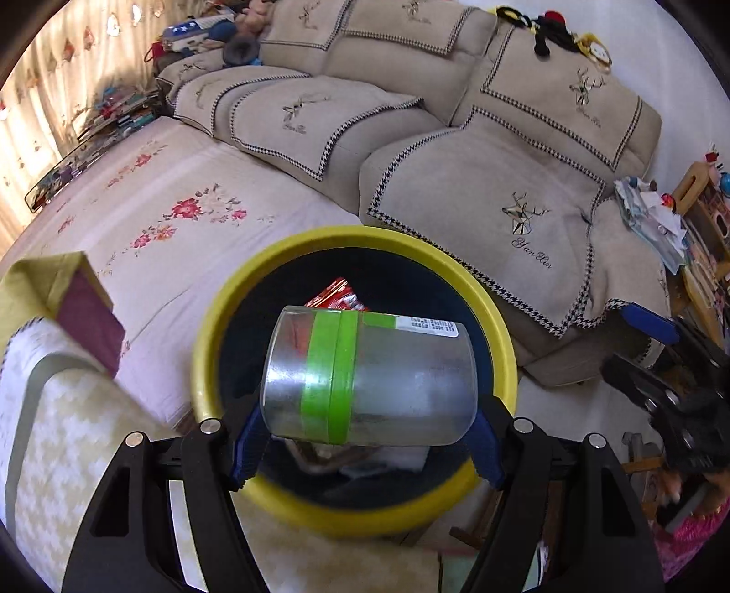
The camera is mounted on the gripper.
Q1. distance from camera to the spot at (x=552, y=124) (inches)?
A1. Estimated at 26.5 inches.

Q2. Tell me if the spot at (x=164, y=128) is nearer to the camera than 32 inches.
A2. no

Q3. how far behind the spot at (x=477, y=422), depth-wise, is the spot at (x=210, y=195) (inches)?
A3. Something like 32.4 inches.

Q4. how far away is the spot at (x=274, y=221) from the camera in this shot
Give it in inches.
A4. It's roughly 33.6 inches from the lens.

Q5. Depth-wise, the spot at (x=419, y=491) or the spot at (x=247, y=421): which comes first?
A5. That's the spot at (x=247, y=421).

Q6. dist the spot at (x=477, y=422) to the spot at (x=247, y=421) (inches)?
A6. They're about 2.9 inches apart.

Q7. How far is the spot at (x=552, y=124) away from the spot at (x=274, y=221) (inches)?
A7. I'd say 41.0 inches.

